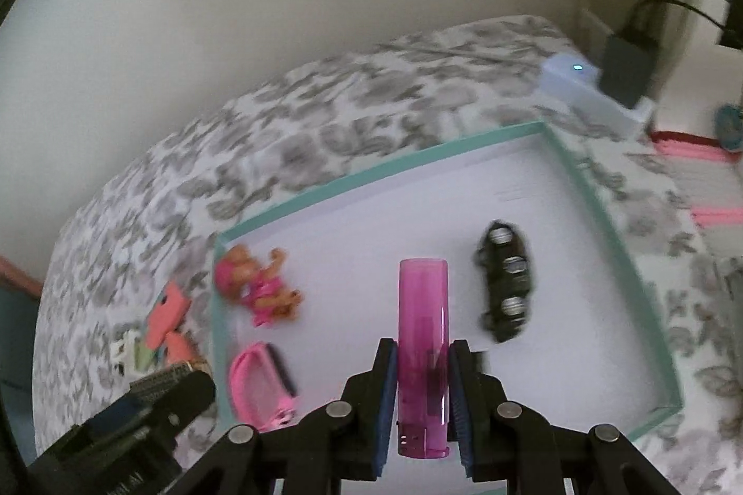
Someone says the pink translucent lighter is farther from the camera than the doll. Are they right?
A. no
B. yes
A
A hand reaching in from which edge of the photo is less likely to knock the car, right or left?
A. left
B. right
A
If a crop mistakenly cut the car out of the photo, which half was removed, left or right?
A. right
B. left
A
Suppose scene points in front of the lens get negative z values. Which object's z is the maximum of the two, the pink translucent lighter or the doll?
A. the doll
B. the pink translucent lighter
B
Taking horizontal pixel position as a number rising toward the right, does the doll score higher than the pink translucent lighter?
A. no
B. yes
A
From this camera angle, which side of the pink translucent lighter should you search to find the doll: right or left?
A. right
B. left
B
